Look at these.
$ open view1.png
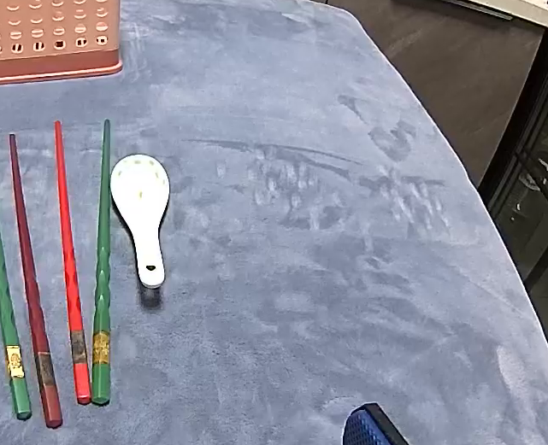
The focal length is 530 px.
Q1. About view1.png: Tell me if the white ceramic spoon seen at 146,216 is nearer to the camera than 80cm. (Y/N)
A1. Y.

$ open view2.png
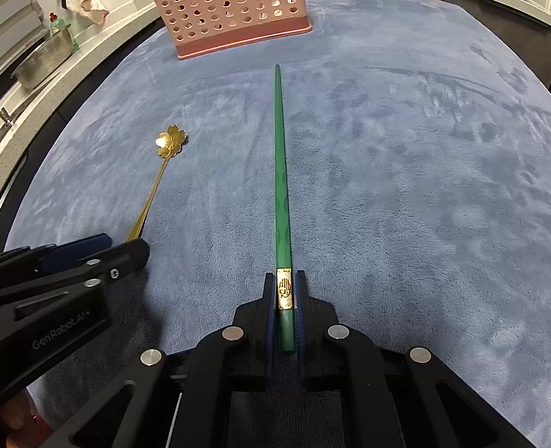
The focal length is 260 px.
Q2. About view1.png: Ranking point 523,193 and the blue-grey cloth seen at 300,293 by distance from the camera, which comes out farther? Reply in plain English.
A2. Of point 523,193 and the blue-grey cloth seen at 300,293, the one with the larger depth is point 523,193.

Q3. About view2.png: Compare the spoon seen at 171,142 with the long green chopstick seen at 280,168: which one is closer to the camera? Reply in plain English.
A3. Checking the spoon seen at 171,142 against the long green chopstick seen at 280,168, the one with less depth is the long green chopstick.

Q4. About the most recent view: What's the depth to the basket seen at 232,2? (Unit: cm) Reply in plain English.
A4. By my estimate, the basket seen at 232,2 is 22.6cm from the camera.

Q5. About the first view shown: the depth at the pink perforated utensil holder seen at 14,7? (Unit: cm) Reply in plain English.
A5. Along the camera's viewing axis, the pink perforated utensil holder seen at 14,7 is 38.0cm out.

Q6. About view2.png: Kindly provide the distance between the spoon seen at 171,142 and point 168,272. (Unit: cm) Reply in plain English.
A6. distance from the spoon seen at 171,142 to point 168,272 is roughly 10.2cm

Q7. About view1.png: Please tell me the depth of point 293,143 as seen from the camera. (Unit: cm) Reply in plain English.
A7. By my estimate, point 293,143 is 42.8cm from the camera.

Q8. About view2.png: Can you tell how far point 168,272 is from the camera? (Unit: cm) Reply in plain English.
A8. The camera's distance to point 168,272 comes out to 14.2cm.

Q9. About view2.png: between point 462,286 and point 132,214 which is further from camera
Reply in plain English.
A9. Of point 462,286 and point 132,214, the one sitting further away is point 132,214.

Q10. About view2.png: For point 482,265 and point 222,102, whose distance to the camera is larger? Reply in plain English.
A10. Of point 482,265 and point 222,102, the more remote from the camera is point 222,102.

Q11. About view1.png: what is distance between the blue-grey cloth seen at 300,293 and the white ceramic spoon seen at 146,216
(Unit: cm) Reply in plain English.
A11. The blue-grey cloth seen at 300,293 and the white ceramic spoon seen at 146,216 are 10.5cm apart.

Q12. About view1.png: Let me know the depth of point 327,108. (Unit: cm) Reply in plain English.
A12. The photo places point 327,108 at a depth of 48.1cm.

